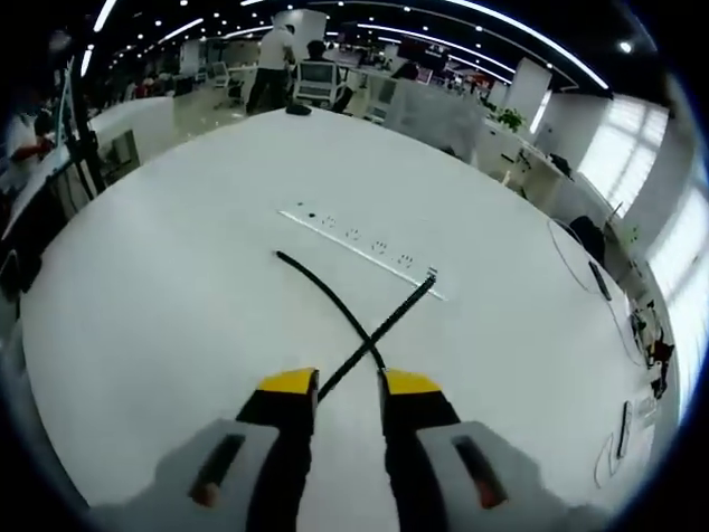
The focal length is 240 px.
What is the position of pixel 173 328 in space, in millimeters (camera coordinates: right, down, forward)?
(-200, 68, 199)

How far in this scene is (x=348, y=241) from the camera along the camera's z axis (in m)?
0.33

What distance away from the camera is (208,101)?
10.812ft

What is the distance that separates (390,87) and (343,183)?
2075 millimetres

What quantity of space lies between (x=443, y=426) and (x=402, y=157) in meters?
0.62

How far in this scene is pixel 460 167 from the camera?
633 mm

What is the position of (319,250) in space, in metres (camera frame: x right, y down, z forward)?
(-0.046, -0.020, 0.309)

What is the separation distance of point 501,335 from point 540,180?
3.34 meters

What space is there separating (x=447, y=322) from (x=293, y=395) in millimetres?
240

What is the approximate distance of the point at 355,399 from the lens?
0.20 metres

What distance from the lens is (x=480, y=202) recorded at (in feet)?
1.65

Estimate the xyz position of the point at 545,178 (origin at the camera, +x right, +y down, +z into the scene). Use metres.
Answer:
(2.517, -1.166, 2.202)

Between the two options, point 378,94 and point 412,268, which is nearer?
point 412,268

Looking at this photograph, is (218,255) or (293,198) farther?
(293,198)

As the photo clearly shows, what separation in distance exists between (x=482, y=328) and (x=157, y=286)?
0.43 meters

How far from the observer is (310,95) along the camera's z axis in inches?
86.79

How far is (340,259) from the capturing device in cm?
30.6

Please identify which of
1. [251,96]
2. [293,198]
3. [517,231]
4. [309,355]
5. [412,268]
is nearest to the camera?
[309,355]

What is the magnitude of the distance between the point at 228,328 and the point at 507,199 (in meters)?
0.73

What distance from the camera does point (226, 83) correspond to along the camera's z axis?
3070 mm

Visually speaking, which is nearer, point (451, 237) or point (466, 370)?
point (466, 370)

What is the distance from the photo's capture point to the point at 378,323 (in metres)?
0.26

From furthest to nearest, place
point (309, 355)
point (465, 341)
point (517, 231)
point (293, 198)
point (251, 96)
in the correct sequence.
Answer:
point (251, 96) → point (517, 231) → point (293, 198) → point (465, 341) → point (309, 355)
